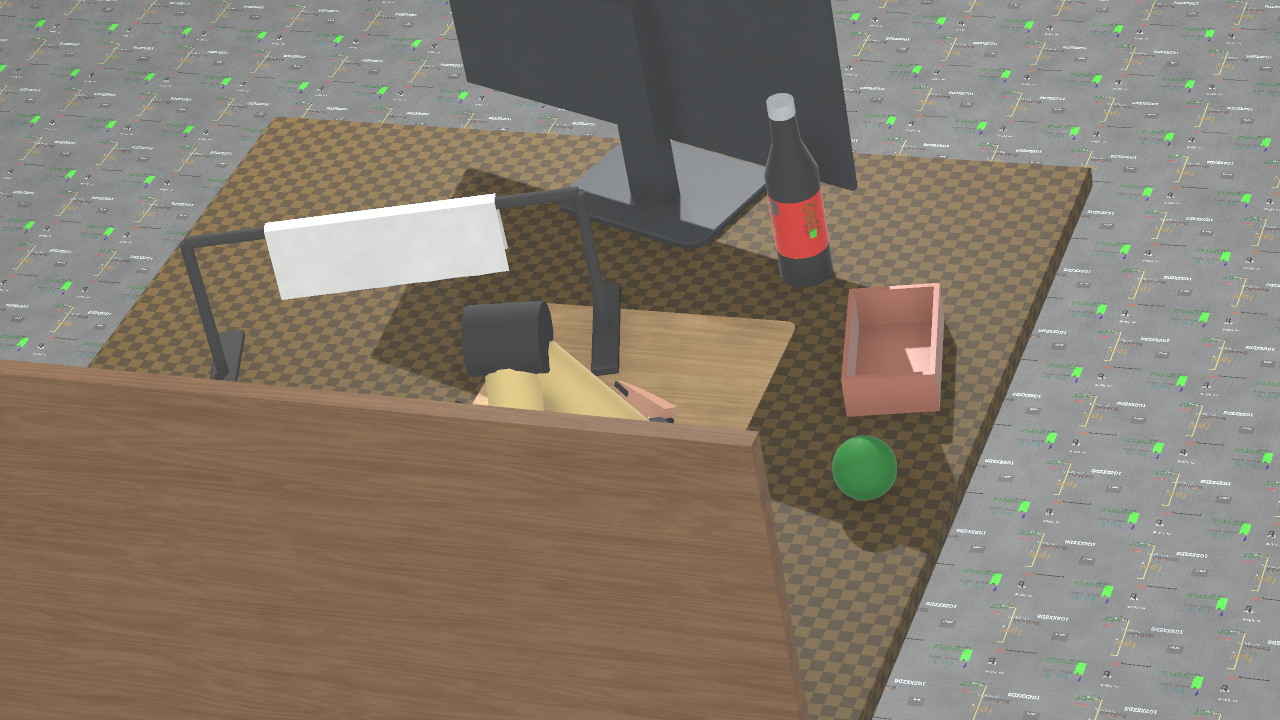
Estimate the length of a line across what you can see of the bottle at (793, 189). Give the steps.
Actual span ≈ 6.0 cm
Opposite edges: (767, 194), (820, 185)
Span in the image = √((820 - 767)² + (194 - 185)²) = 54 px
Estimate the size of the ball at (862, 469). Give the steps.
Actual span ≈ 6.5 cm
Opposite edges: (841, 490), (887, 445)
Span in the image = √((887 - 841)² + (490 - 445)²) = 64 px
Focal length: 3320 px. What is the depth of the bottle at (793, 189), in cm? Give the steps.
Depth = focal length × actual span / span in the image = 3320 × 6.0 / 54 = 368.9 cm
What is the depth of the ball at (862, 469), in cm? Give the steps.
Depth = focal length × actual span / span in the image = 3320 × 6.5 / 64 = 337.2 cm
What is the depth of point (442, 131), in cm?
411.4
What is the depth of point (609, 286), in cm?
376.6
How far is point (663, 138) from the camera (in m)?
3.843
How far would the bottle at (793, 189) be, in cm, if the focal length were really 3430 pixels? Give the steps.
Depth = focal length × actual span / span in the image = 3430 × 6.0 / 54 = 381.1 cm
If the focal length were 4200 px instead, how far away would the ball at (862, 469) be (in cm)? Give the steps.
Depth = focal length × actual span / span in the image = 4200 × 6.5 / 64 = 426.6 cm
